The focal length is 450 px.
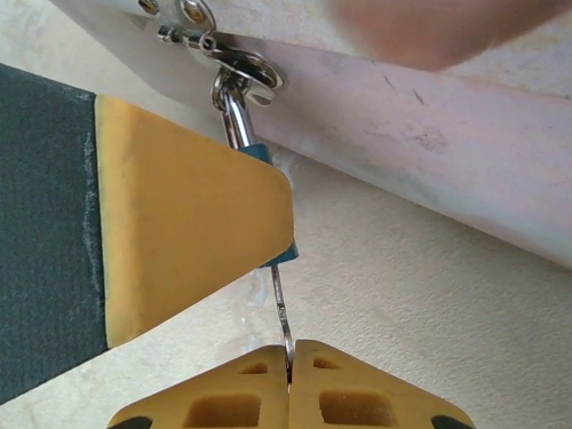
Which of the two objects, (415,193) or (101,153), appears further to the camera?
(415,193)

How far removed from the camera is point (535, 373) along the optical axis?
0.117m

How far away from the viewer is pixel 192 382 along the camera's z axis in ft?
0.246

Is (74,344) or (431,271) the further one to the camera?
(431,271)

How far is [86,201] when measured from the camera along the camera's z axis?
0.061 meters

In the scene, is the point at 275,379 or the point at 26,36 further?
the point at 26,36

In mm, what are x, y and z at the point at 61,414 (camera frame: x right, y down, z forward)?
(-107, 95, 216)

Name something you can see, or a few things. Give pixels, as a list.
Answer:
- thin key (280, 314)

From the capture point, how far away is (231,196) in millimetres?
77

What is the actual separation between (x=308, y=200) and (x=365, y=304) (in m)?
0.045

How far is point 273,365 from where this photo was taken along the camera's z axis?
0.266 feet

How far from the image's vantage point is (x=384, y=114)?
0.087 m

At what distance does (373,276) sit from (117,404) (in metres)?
0.129

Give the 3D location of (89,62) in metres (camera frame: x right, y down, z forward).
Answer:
(-0.132, -0.102, 0.299)

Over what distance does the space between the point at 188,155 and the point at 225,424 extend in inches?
1.76

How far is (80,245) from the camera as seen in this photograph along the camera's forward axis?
2.39 inches

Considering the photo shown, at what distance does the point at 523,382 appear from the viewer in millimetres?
118

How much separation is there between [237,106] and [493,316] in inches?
3.57
